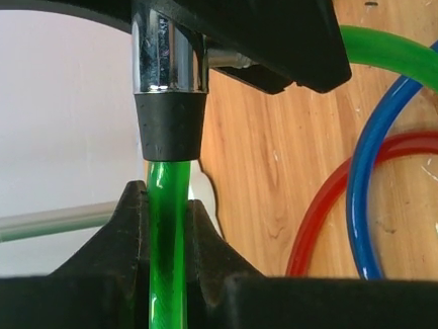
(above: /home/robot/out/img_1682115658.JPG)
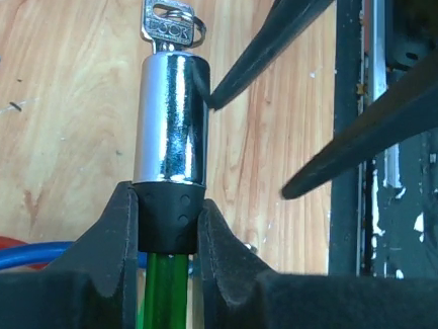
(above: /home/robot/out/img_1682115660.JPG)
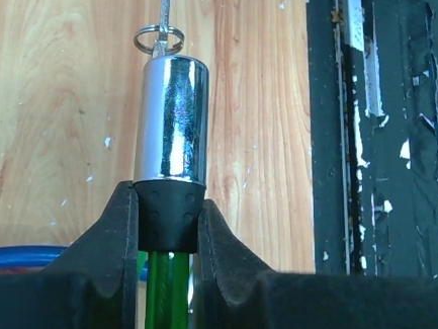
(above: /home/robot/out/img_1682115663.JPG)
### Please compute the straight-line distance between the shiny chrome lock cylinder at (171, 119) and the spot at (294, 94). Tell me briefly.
Around 20.2 cm.

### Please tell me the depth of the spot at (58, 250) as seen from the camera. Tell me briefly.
It's 23.6 cm away.

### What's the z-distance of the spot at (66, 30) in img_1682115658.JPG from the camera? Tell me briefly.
Roughly 65.5 cm.

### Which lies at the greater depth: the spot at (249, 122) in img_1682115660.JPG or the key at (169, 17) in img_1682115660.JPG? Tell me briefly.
The spot at (249, 122) in img_1682115660.JPG is the farther one.

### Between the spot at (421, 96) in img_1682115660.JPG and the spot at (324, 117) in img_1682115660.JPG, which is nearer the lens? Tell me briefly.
The spot at (421, 96) in img_1682115660.JPG is closer.

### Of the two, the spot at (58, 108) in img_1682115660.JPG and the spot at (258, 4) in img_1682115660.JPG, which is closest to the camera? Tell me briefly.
The spot at (58, 108) in img_1682115660.JPG is closest.

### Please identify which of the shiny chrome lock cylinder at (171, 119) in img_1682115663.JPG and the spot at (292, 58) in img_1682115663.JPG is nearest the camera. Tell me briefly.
The closer one is the shiny chrome lock cylinder at (171, 119) in img_1682115663.JPG.

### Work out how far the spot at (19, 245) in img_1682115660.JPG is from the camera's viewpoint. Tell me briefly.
Roughly 24.5 cm.

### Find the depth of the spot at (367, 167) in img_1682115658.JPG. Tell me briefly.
Maybe 26.7 cm.

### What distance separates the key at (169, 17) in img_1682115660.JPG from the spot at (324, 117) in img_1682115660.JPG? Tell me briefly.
~22.5 cm

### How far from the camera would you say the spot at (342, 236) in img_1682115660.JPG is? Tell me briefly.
About 32.2 cm.

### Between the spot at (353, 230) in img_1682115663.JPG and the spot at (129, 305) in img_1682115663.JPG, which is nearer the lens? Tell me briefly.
Pretty sure it's the spot at (129, 305) in img_1682115663.JPG.

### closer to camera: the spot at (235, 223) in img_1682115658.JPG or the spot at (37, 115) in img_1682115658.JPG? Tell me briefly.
Should be the spot at (235, 223) in img_1682115658.JPG.

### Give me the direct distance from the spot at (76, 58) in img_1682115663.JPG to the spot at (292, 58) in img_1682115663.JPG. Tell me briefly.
The distance is about 15.2 cm.

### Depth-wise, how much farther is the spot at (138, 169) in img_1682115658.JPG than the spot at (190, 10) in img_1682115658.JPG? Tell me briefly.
The spot at (138, 169) in img_1682115658.JPG sits 58.2 cm further back.

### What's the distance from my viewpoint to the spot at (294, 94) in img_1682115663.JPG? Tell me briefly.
Somewhere near 31.1 cm.

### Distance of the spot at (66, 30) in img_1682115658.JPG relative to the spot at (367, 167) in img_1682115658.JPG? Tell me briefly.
I get 54.8 cm.

